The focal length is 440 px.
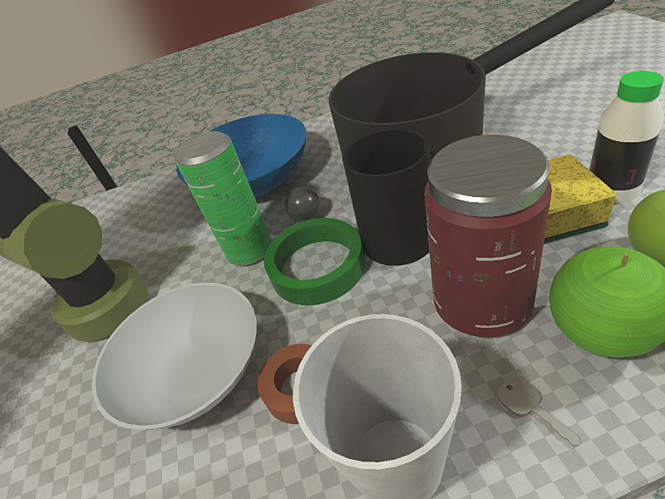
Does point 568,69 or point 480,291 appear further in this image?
point 568,69

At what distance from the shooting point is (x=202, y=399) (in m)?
0.358

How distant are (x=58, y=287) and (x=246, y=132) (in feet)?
1.059

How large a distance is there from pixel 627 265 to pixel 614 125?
0.160 metres

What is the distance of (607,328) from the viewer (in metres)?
0.280

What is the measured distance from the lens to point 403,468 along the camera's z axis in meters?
0.201

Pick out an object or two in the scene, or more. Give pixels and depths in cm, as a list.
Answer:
- key [529, 403]: 30.3 cm
- mug [390, 195]: 36.8 cm
- cup [381, 403]: 30.2 cm

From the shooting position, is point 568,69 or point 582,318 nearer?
point 582,318

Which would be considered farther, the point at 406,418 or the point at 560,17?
the point at 560,17

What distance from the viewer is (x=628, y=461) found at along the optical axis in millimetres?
269

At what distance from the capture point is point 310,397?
245mm

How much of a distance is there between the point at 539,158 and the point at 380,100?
1.116 feet

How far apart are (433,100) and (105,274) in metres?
0.435

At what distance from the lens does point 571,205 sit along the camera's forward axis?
382mm

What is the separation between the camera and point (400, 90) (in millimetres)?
574

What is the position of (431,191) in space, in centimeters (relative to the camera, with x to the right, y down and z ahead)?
(6.4, -3.7, 28.8)

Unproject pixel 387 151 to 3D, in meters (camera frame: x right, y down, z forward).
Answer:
(0.052, -0.093, 0.421)

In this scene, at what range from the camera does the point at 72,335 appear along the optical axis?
43.2 cm
